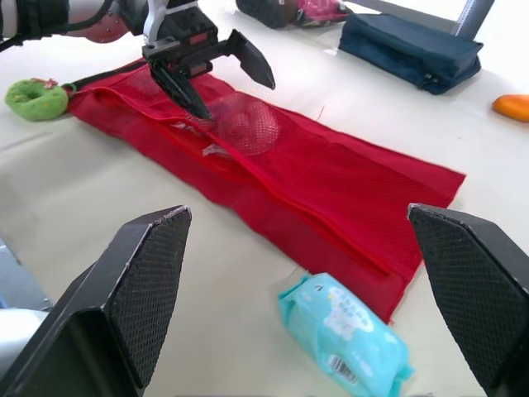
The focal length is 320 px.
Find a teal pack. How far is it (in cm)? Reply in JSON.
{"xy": [350, 342], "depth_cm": 21.0}
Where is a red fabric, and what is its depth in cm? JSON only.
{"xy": [327, 194], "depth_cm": 31.5}
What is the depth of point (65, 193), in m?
0.307
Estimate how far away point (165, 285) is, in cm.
7.9
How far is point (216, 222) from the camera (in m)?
0.293
